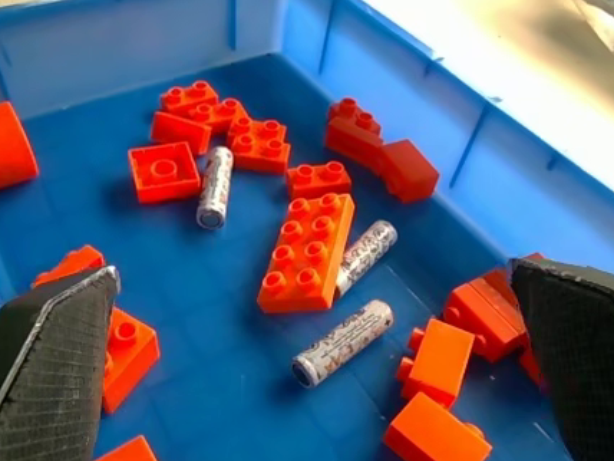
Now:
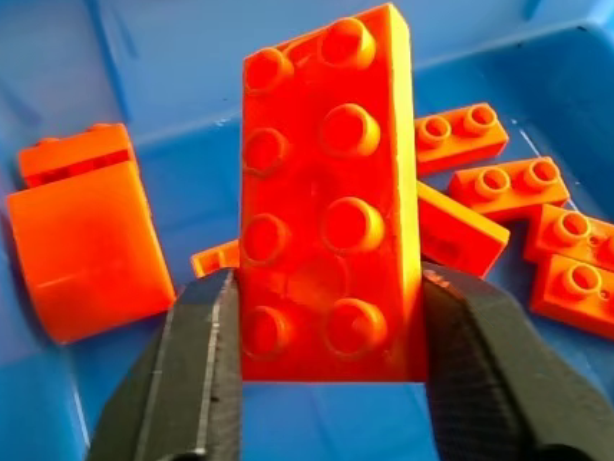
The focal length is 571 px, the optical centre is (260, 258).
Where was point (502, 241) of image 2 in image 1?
[202, 127]
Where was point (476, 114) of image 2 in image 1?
[198, 85]
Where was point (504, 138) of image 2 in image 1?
[214, 95]
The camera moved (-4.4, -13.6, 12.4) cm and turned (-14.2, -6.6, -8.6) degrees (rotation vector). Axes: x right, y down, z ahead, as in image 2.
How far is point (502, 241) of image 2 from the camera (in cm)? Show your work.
Same point in image 1: (202, 127)
Lens distortion: small
Without the rotation = (202, 127) rotated by (14.2, 6.6, 8.6) degrees = (299, -36)
Shift in y = -36 - 241 = -277 px
Pixels from centre = -36 - 258 = -294 px
Depth = (focal length * move down - pixels from centre * move ahead) / shift = (571 * (-13.6) - (-294) * 12.4) / (-277) = (-7765.6 - (-3645.6)) / (-277) = -4120 / (-277) = 14.9 cm
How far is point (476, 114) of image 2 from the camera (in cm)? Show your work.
Same point in image 1: (198, 85)
Lens distortion: small
Without the rotation = (198, 85) rotated by (14.2, 6.6, 8.6) degrees = (302, -88)
Shift in y = -88 - 114 = -202 px
Pixels from centre = -88 - 258 = -346 px
Depth = (focal length * move down - pixels from centre * move ahead) / shift = (571 * (-13.6) - (-346) * 12.4) / (-202) = (-7765.6 - (-4290.4)) / (-202) = -3475.2 / (-202) = 17.2 cm
